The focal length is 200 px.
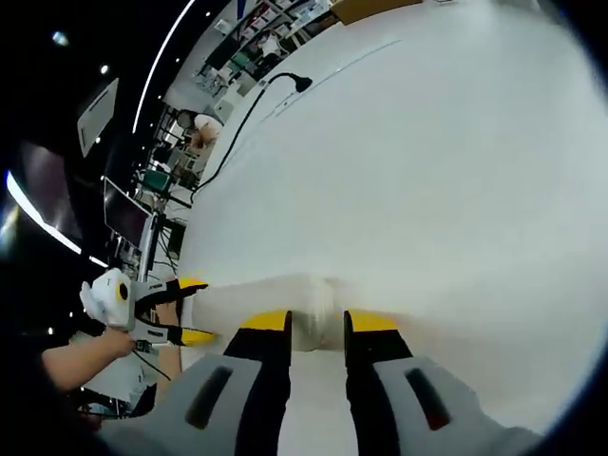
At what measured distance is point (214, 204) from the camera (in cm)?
41.4

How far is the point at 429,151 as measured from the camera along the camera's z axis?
131 millimetres

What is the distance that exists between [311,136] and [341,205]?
0.13 meters

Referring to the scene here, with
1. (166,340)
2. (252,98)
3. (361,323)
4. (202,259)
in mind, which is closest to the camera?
(361,323)

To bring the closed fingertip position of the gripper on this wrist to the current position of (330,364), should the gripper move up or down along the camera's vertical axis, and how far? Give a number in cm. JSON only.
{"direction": "down", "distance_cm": 5.1}

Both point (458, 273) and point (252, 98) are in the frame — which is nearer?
point (458, 273)

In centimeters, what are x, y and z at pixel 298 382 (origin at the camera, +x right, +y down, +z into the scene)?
(-1.3, 13.7, 13.0)

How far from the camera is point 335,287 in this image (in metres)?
0.14

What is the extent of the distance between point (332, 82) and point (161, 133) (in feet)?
21.81

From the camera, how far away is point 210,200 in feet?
1.47

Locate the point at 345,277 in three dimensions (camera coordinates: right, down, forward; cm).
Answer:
(2.3, 4.2, 14.3)

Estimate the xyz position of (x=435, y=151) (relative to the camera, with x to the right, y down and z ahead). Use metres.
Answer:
(0.093, -0.054, 0.128)

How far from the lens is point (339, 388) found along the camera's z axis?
109 millimetres

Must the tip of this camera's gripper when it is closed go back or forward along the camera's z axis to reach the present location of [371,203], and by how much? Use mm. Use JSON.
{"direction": "forward", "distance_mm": 24}

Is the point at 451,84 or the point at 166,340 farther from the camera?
the point at 166,340

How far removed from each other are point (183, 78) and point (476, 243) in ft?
23.44

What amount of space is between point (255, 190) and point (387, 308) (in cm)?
24.7

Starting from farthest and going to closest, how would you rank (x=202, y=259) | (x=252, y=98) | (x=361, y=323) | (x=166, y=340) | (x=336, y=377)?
(x=252, y=98)
(x=202, y=259)
(x=166, y=340)
(x=336, y=377)
(x=361, y=323)

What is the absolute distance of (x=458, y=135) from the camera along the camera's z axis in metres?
0.12

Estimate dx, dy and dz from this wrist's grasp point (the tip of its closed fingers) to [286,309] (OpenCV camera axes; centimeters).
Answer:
(-3.0, 0.3, -0.3)

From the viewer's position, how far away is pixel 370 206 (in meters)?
0.15

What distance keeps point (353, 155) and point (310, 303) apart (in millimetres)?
138

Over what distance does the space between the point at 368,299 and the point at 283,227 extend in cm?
12.1

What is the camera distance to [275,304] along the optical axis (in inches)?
5.19

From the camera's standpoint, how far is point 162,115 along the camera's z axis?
4249 mm

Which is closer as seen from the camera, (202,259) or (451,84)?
(451,84)

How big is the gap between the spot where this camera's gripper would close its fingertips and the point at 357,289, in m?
0.02
